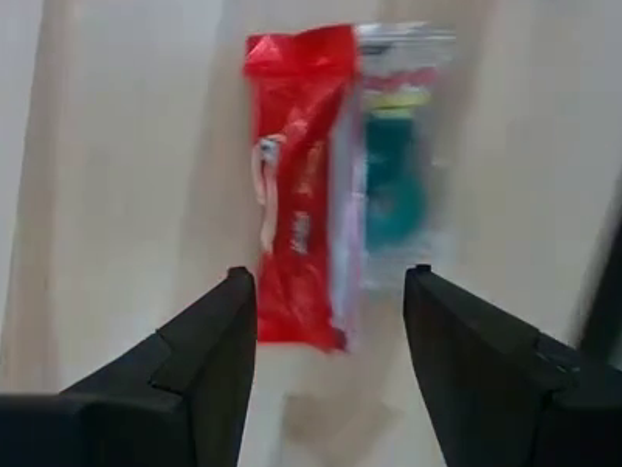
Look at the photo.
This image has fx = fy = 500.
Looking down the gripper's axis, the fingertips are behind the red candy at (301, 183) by 1.1 in.
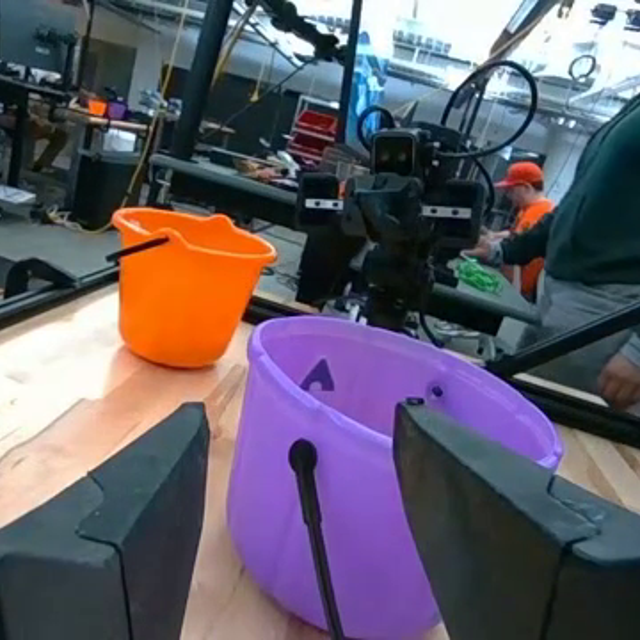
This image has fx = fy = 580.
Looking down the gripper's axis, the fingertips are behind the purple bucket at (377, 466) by 4.6 in.
